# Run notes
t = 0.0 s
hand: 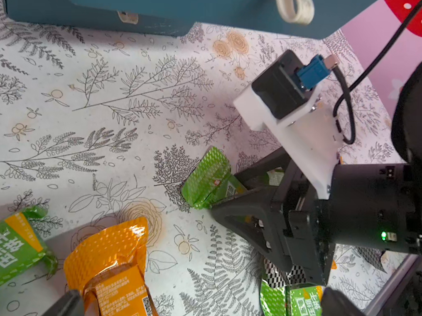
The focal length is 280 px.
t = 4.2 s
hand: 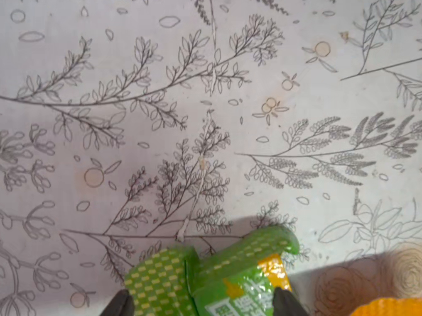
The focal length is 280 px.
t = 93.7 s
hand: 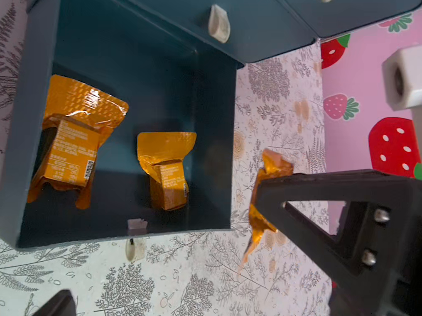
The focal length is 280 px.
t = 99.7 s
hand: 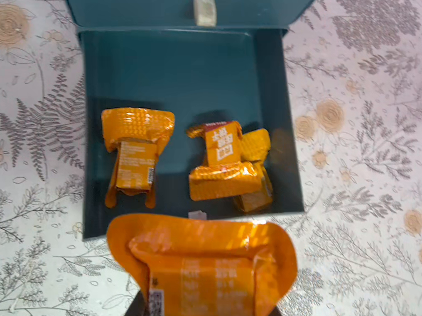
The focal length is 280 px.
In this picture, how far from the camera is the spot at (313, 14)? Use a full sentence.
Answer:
The photo places the spot at (313, 14) at a depth of 350 mm.
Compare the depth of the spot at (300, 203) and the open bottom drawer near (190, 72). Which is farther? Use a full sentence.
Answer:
From the camera's viewpoint, the farther of the spot at (300, 203) and the open bottom drawer near (190, 72) is the open bottom drawer near (190, 72).
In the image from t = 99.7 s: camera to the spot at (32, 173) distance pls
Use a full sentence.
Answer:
The camera is separated from the spot at (32, 173) by 254 mm.
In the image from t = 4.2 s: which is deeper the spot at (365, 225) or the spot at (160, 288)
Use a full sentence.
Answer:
In terms of distance to the camera, between the spot at (365, 225) and the spot at (160, 288) the larger belongs to the spot at (365, 225).
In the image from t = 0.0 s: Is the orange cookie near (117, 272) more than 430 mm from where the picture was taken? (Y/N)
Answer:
N.
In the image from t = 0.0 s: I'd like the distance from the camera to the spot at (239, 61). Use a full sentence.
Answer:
Seen from the camera, the spot at (239, 61) lies at a depth of 369 mm.
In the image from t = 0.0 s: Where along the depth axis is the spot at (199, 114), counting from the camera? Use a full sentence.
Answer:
The photo places the spot at (199, 114) at a depth of 302 mm.
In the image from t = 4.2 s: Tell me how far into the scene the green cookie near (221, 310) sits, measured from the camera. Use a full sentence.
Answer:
The green cookie near (221, 310) has a depth from the camera of 116 mm.
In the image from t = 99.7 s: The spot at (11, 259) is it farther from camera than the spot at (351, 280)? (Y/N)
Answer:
N.
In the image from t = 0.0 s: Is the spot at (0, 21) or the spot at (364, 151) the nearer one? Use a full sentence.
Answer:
Of the spot at (0, 21) and the spot at (364, 151), the shallower in depth is the spot at (0, 21).
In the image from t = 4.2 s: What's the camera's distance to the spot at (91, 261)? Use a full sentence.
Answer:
Seen from the camera, the spot at (91, 261) lies at a depth of 132 mm.
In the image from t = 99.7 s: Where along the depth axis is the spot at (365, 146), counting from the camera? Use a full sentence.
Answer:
The photo places the spot at (365, 146) at a depth of 341 mm.
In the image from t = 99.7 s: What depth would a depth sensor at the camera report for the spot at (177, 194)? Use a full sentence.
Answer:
The camera sees the spot at (177, 194) at a depth of 277 mm.
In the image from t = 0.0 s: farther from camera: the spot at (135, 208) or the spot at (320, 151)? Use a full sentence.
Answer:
For the spot at (135, 208) versus the spot at (320, 151), the deeper object is the spot at (135, 208).
